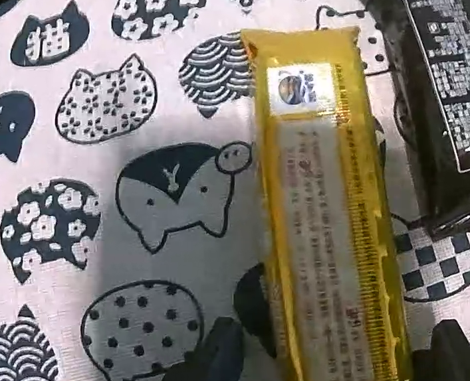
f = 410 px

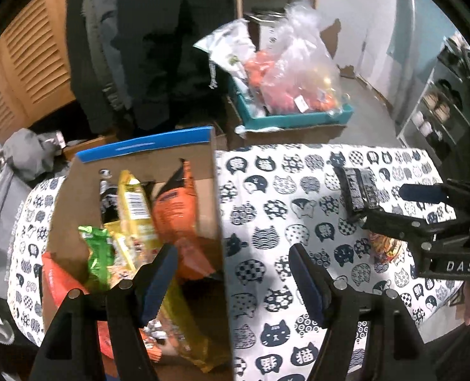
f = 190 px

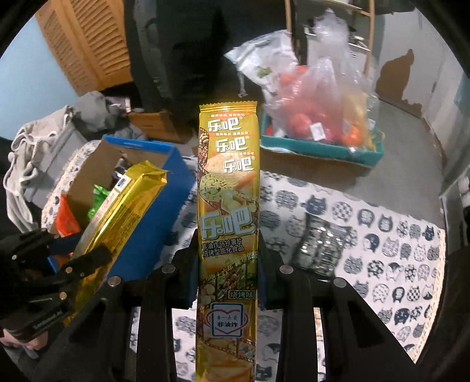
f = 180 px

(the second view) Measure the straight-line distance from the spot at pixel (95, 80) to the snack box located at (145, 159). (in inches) about 14.4in
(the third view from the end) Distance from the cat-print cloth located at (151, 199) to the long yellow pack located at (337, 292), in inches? about 2.8in
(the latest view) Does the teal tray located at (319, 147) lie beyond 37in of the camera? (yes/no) no
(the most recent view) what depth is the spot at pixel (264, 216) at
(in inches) about 12.1in
